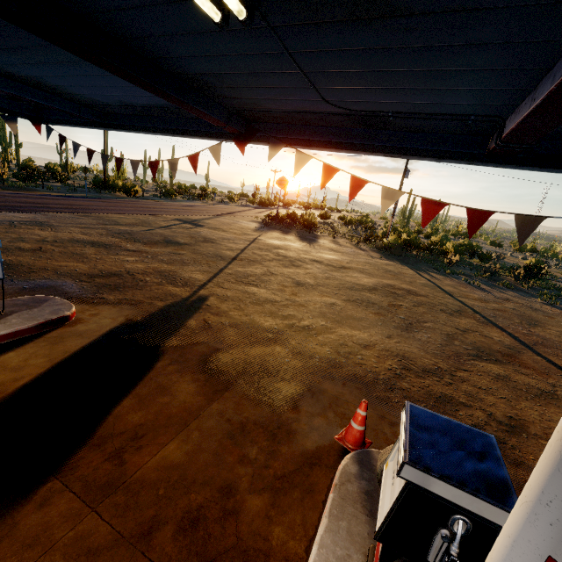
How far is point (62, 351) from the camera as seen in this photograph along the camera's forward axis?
4.95 metres

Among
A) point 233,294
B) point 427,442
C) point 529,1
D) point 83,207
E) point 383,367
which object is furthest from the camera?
point 83,207

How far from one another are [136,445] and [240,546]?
1786 mm

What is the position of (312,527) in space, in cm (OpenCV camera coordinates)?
(32, 256, 292)

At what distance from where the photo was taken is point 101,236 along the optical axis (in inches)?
489

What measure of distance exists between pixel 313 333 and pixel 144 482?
16.4 ft

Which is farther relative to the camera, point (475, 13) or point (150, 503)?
point (150, 503)

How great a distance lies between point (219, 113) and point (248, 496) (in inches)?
191

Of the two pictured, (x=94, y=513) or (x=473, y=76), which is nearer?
(x=473, y=76)

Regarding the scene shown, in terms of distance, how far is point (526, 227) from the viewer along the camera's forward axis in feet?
10.6

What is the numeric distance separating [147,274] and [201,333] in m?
4.15

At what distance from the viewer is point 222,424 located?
13.3 feet

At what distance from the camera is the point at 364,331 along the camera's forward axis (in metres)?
8.07

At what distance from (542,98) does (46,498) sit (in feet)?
17.6

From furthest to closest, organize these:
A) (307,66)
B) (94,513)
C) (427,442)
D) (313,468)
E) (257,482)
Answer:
(313,468) → (257,482) → (94,513) → (307,66) → (427,442)

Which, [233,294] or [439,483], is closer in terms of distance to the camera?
[439,483]

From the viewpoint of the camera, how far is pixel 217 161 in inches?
192

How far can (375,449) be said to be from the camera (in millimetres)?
4039

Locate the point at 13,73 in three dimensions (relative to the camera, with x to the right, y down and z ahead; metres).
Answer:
(-4.00, -3.10, 4.20)

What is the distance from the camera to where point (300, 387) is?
204 inches

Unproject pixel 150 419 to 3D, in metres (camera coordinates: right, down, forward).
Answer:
(-1.80, 1.91, 3.89)

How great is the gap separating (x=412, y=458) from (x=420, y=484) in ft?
0.45

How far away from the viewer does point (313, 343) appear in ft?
22.5
